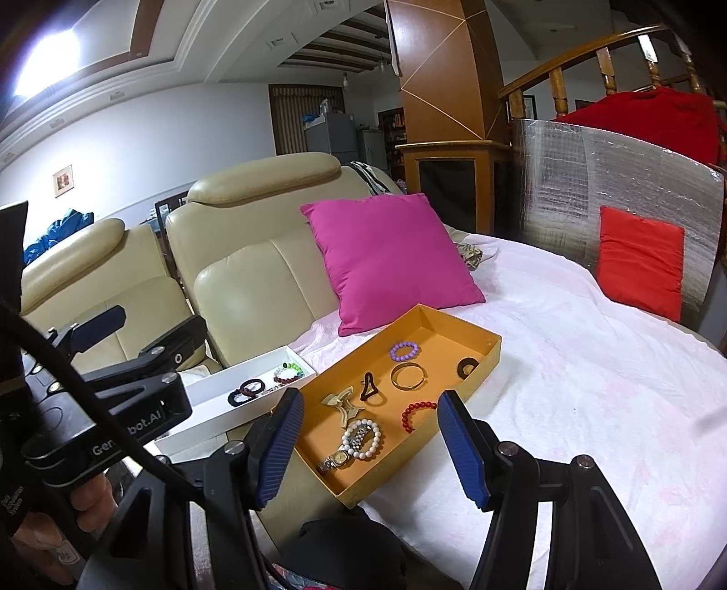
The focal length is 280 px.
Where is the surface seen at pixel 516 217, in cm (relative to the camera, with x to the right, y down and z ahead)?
(67.0, -46.3, 107.0)

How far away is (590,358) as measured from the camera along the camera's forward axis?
0.436 m

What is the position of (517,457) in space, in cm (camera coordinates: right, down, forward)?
(5.0, 4.6, 7.6)

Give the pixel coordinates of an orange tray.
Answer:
[489, 351]

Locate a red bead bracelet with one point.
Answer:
(411,413)

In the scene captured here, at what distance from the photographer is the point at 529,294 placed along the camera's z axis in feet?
2.272

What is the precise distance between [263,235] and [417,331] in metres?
0.482

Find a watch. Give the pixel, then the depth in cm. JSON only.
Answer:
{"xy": [358, 440], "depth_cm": 39.5}

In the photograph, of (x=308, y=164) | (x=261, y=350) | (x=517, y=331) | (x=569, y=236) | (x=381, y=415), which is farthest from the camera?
(x=569, y=236)

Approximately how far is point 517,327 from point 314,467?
1.647 feet

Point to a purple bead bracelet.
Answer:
(404, 351)

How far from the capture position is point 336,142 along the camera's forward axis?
3.704 meters

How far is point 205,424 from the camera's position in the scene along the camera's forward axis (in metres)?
0.385

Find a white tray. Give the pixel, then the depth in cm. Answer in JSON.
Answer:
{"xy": [213, 395], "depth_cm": 49.2}

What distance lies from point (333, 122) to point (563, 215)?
12.998ft

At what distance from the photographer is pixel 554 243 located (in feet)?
3.258

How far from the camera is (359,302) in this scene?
613mm

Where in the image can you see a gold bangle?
[407, 376]

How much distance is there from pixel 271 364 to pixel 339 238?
32.7cm

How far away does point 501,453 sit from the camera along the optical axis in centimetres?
7.9

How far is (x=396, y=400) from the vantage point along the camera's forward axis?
449 mm

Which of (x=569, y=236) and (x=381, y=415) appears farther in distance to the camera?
(x=569, y=236)

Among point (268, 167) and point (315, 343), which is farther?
point (268, 167)
